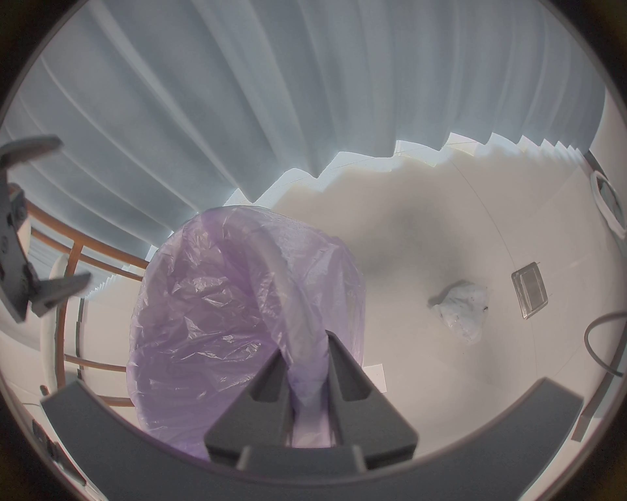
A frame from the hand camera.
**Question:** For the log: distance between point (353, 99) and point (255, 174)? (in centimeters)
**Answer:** Around 33.5 cm

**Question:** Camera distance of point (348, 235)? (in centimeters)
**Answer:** Around 41.7 cm

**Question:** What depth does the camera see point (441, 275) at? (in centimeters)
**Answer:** Around 31.3 cm

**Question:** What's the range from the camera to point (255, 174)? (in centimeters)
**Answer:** Around 45.9 cm

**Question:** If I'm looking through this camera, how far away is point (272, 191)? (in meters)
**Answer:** Around 0.560 m

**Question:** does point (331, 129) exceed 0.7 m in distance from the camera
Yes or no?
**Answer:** No

